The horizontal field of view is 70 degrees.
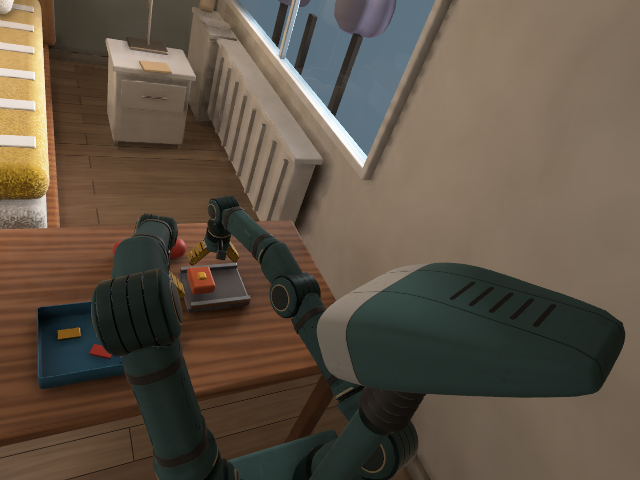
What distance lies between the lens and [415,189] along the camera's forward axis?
198.8 centimetres

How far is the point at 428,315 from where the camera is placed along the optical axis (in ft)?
1.416

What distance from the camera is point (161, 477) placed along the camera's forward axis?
24.97 inches

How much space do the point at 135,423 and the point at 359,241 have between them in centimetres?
131.9

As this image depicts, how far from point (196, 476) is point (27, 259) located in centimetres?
104.5

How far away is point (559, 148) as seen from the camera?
55.69 inches

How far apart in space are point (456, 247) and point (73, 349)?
135.6 centimetres

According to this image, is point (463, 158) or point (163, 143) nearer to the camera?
point (463, 158)

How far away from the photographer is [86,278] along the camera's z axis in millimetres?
1375

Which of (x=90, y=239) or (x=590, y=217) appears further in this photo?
(x=90, y=239)

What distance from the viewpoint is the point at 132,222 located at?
2.723 metres

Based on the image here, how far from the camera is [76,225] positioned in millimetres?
2568

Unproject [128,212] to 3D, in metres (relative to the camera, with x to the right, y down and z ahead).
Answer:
(-1.167, -0.168, 2.776)

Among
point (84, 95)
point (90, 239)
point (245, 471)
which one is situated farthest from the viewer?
point (84, 95)

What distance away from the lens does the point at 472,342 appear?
15.51 inches

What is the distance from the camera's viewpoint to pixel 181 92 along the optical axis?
3124 mm

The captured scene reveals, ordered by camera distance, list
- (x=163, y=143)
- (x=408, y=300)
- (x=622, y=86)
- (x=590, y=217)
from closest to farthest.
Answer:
(x=408, y=300)
(x=622, y=86)
(x=590, y=217)
(x=163, y=143)

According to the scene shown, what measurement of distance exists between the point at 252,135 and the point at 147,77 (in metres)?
0.787

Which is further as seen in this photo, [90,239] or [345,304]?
[90,239]

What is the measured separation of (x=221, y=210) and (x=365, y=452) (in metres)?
0.743

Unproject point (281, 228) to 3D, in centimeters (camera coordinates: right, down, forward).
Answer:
(-15.6, -4.7, 185.0)

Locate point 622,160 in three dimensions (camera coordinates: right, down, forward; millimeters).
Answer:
(837, -220, 1260)

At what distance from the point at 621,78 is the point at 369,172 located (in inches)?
45.09
